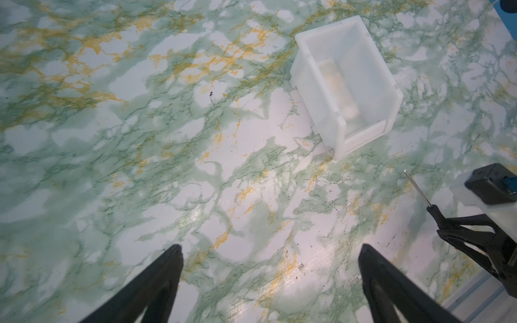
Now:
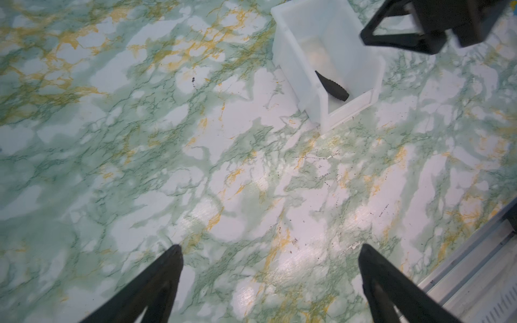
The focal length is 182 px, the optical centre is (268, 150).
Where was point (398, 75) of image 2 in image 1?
[410, 105]
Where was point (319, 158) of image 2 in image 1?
[330, 182]
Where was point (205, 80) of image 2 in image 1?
[223, 95]
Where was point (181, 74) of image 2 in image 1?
[200, 88]
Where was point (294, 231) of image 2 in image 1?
[301, 255]
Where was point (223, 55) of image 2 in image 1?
[242, 72]
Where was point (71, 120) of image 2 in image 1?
[86, 125]
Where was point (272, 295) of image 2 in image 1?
[275, 321]
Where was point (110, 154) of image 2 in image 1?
[122, 162]
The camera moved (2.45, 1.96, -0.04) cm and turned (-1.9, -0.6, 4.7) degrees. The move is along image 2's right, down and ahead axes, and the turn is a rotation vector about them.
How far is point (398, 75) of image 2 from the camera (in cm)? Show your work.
Same point in image 1: (410, 105)
Lens distortion: small, but non-square pixels can throw off triangulation
Depth by eye ≈ 36.5 cm
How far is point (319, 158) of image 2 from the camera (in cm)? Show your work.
Same point in image 1: (330, 182)
Lens distortion: small
Without the rotation = (330, 182) rotated by (1.9, 0.6, -4.7) degrees = (334, 171)
Disparity in x = 334 - 319 = 15 px
Pixels from centre = 334 - 268 = 66 px
Depth = (focal length * move right - pixels from centre * move ahead) / disparity = (182 * 2.45 - 66 * (-0.04)) / 15 = (445.9 - (-2.64)) / 15 = 448.54 / 15 = 29.9 cm
